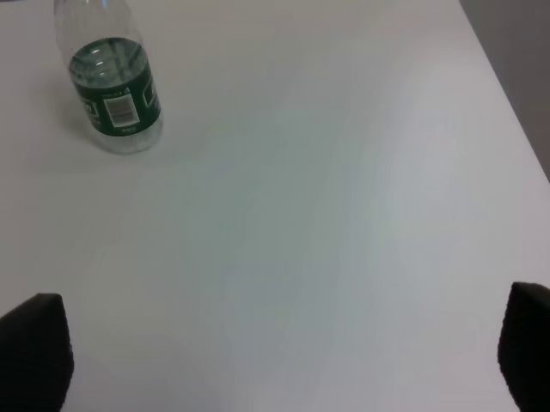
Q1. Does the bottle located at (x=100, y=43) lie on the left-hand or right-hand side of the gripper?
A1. That's left.

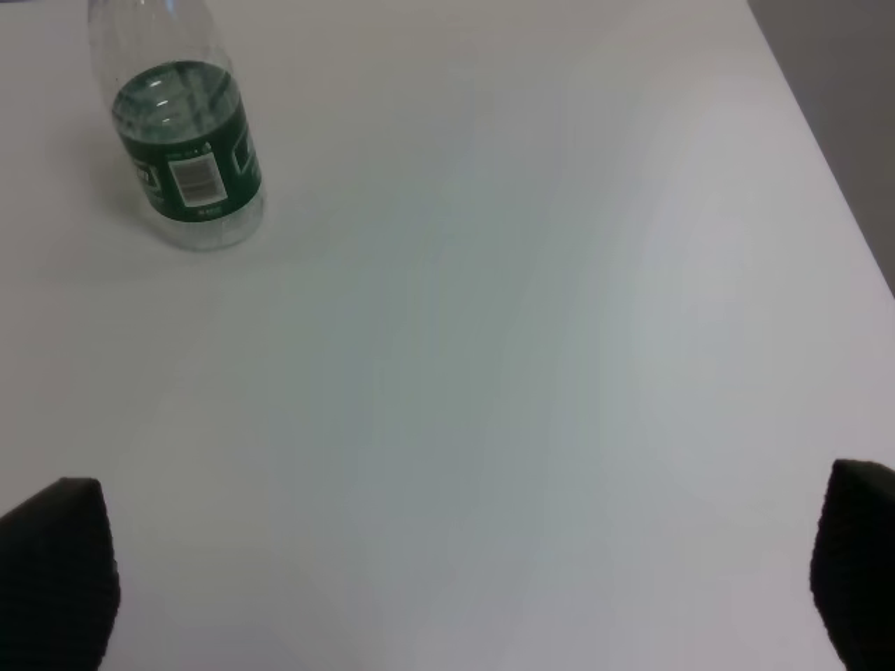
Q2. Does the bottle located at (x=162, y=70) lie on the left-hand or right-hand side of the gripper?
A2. That's left.

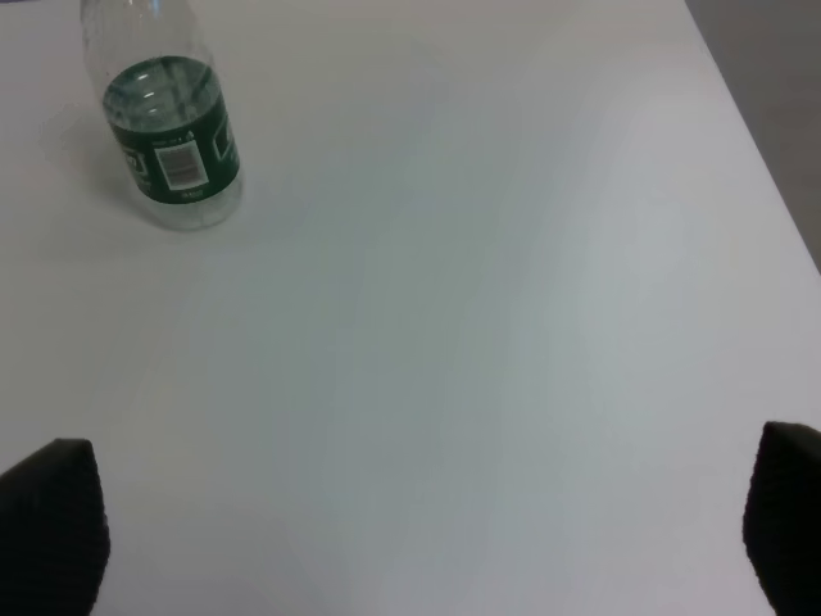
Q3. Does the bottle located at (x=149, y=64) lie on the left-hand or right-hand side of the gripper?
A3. That's left.

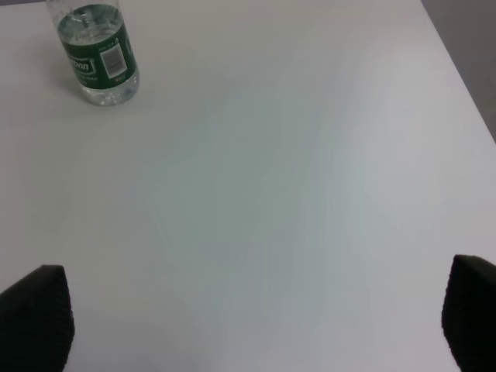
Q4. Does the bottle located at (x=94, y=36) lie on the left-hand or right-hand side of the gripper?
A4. That's left.

